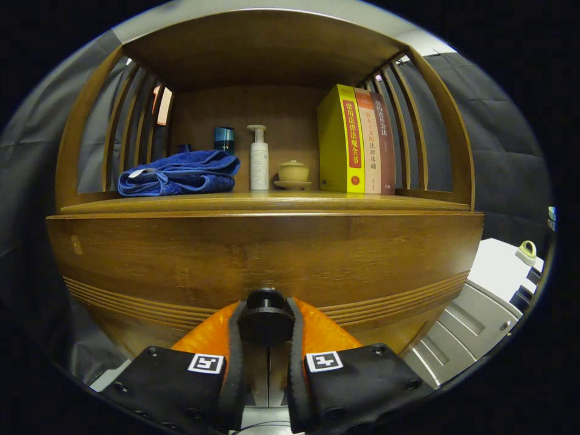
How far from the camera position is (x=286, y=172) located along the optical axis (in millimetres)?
538

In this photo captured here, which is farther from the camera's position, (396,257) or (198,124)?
(198,124)

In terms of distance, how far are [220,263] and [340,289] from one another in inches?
3.99

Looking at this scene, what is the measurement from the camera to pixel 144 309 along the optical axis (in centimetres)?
13.2

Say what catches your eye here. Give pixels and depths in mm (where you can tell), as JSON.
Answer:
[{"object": "countertop", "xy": [262, 202]}, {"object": "drawer knob", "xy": [266, 314], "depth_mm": 104}, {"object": "blue towel", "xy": [177, 174]}]

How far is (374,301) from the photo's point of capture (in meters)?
0.165

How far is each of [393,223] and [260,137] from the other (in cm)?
49.3

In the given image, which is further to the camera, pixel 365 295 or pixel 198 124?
pixel 198 124

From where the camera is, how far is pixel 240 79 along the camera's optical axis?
18.59 inches

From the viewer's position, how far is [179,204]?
12.7cm

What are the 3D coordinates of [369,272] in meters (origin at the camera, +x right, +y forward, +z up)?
(0.070, 0.157, -0.053)

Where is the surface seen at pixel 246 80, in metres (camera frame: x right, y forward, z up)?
(-0.121, 0.484, 0.516)

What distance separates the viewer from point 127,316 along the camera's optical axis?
0.128m

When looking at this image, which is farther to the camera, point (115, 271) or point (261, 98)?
point (261, 98)

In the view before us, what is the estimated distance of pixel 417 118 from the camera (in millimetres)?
286

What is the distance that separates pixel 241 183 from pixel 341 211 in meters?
0.498

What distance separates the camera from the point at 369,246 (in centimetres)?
15.3

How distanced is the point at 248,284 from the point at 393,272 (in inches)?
5.15
